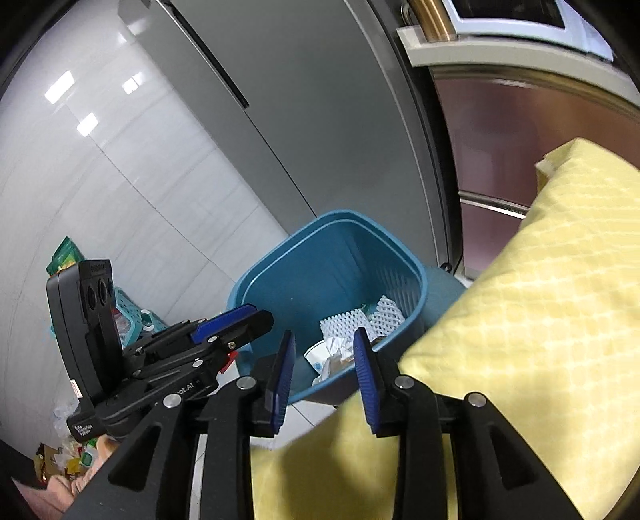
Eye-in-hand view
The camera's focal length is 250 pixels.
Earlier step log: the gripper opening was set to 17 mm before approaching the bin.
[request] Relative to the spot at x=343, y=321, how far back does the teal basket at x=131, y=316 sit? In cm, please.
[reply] 43.5 cm
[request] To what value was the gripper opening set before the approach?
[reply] 17 mm
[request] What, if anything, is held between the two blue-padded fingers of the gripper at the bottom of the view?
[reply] Nothing is held between them; the fingers are open.
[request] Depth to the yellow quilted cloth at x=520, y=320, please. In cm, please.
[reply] 9.1 cm
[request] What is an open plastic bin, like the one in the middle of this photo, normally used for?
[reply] It is normally used for holding rubbish or other loose items.
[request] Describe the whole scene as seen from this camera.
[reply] A tilted indoor view shows a black gripper with blue pads in front of an open blue-teal bin with some white items inside. A yellow checked cloth fills the right side, and a large grey appliance stands behind the bin on a shiny pale tiled floor. Another black gripper and some small clutter are on the left, with part of a white appliance on a ledge at the top right.
